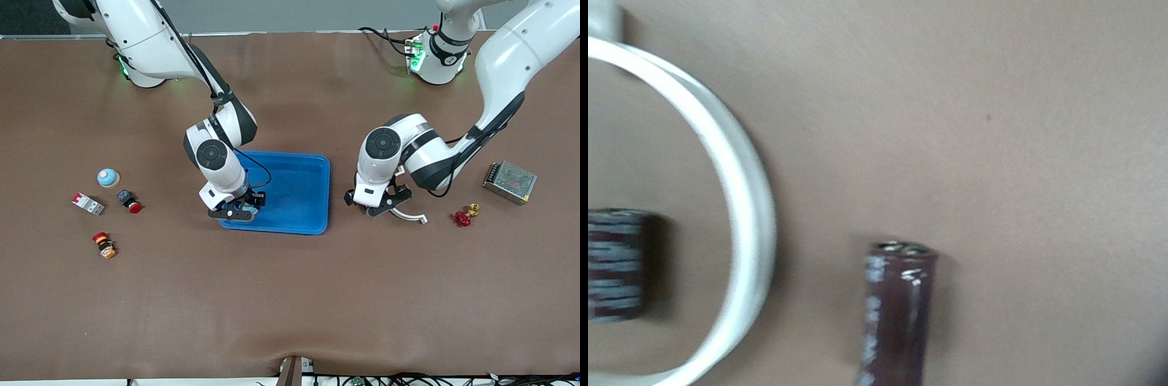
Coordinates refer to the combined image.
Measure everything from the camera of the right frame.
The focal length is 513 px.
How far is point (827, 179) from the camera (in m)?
0.224
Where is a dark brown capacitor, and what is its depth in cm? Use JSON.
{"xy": [899, 319], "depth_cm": 20.2}
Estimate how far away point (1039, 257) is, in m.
0.219
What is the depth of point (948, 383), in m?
0.232
